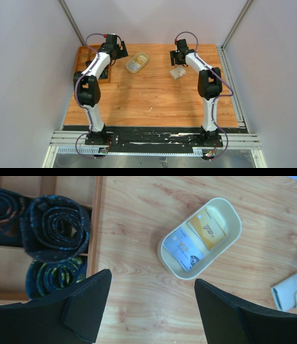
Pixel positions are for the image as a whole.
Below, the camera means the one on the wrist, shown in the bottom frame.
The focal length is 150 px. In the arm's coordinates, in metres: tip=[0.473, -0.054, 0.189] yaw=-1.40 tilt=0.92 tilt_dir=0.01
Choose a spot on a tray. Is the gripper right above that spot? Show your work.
Tray: at (231, 214)
Spot straight below the gripper: (133, 272)
Error right in the image ≈ 0.207 m
Error up in the image ≈ 0.132 m
Image right, in the arm's axes = (cos(yaw), sin(yaw)) = (cos(-1.40), sin(-1.40)) = (0.170, -0.985)
Image up, in the arm's axes = (-sin(yaw), cos(yaw)) = (0.985, 0.170)
Move = error right × image right + error up × image up = 0.207 × (0.170, -0.985) + 0.132 × (0.985, 0.170) = (0.165, -0.181) m
Target = tip + move = (0.473, -0.054) + (0.165, -0.181) = (0.638, -0.235) m
Distance to move = √(0.165² + (-0.181)²) = 0.245 m
Lined up (within 0.02 m)? 0.245 ≥ 0.02, so no
